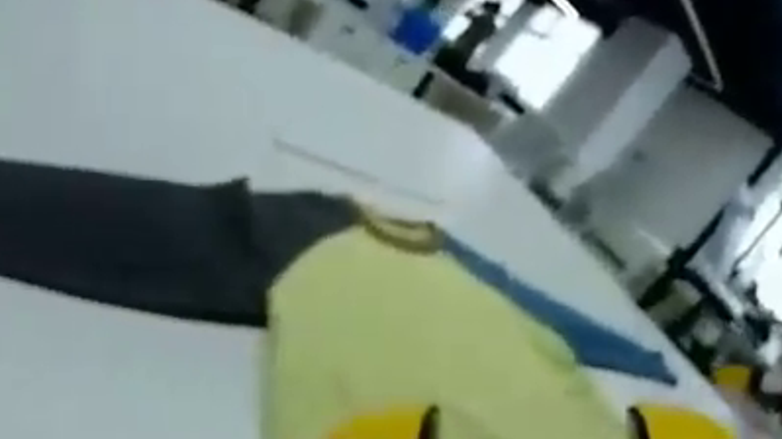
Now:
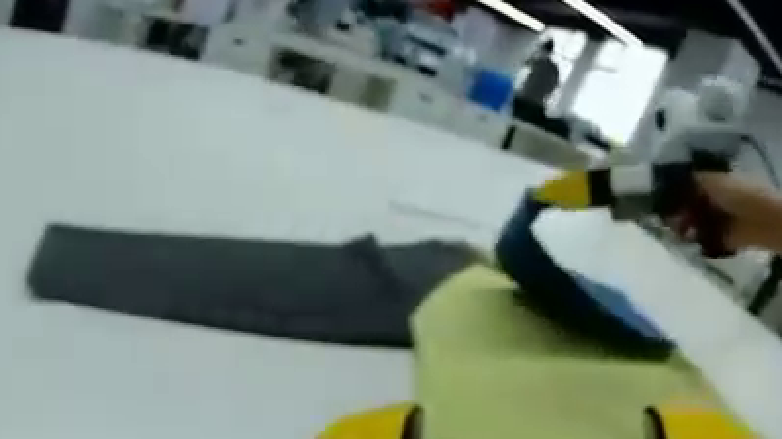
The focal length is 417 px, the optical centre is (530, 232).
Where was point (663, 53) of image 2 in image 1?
[597, 30]
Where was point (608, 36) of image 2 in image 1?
[548, 3]
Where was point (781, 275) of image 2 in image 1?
[676, 274]
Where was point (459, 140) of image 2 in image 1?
[372, 81]
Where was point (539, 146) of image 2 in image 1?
[452, 98]
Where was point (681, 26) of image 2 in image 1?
[622, 8]
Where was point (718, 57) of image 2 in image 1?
[652, 46]
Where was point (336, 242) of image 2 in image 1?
[203, 184]
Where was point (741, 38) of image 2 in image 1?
[681, 32]
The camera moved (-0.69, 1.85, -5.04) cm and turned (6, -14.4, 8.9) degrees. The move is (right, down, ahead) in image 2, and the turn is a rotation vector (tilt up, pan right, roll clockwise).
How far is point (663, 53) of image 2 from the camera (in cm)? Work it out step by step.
In image 1: (597, 30)
Lens distortion: too large to triangulate
Estimated depth: about 503.8 cm
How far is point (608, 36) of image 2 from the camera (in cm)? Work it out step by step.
In image 1: (548, 3)
Lens distortion: too large to triangulate
Estimated depth: about 567.5 cm
